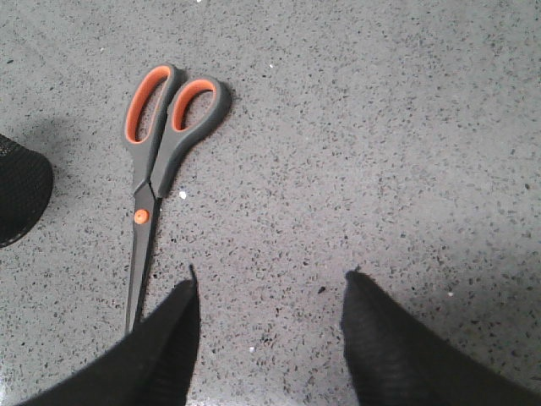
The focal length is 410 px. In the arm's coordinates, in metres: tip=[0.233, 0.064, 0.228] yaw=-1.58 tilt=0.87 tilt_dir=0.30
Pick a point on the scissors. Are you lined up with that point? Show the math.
Scissors: pixel (158, 154)
Going straight down, the gripper lands at: (349, 344)
Error right in the image ≈ -0.115 m
Error up in the image ≈ 0.129 m
Image right, in the arm's axes = (cos(yaw), sin(yaw)) = (cos(-1.58), sin(-1.58)) = (-0.009, -1.000)
Image up, in the arm's axes = (-sin(yaw), cos(yaw)) = (1.000, -0.009)
Move = error right × image right + error up × image up = -0.115 × (-0.009, -1.000) + 0.129 × (1.000, -0.009) = (0.130, 0.114) m
Goal = tip + move = (0.233, 0.064) + (0.130, 0.114) = (0.363, 0.178) m
Length of the move = √(0.130² + 0.114²) = 0.173 m
Lined up (within 0.02 m)? 0.173 ≥ 0.02, so no
